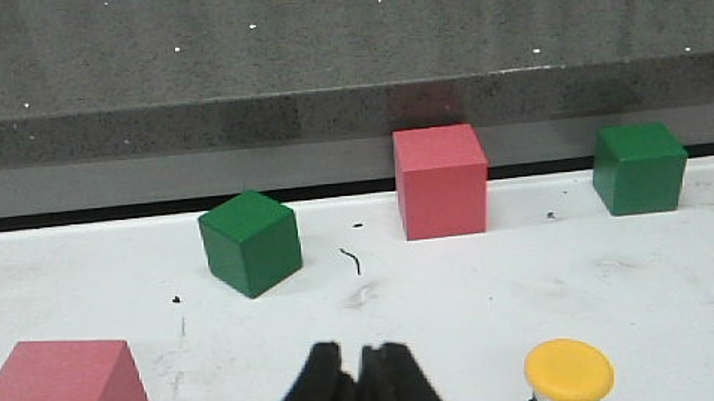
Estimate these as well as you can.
Query: Once the image is turned upside down by a half-turn rotation, is the yellow-capped button at (568, 371) on the left or right of the green cube at (252, 241)? Return JSON.
Result: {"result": "left"}
Query: Reading the photo as a north-up map, which of the green cube at (252, 241) or the yellow-capped button at (568, 371) would you reach first when walking in from its southern edge? Return JSON.
Result: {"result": "the yellow-capped button"}
Query: Listing them left to right as the camera sees them, which should I name first, the green cube at (252, 241) or the yellow-capped button at (568, 371)? Return JSON.
Result: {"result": "the green cube"}
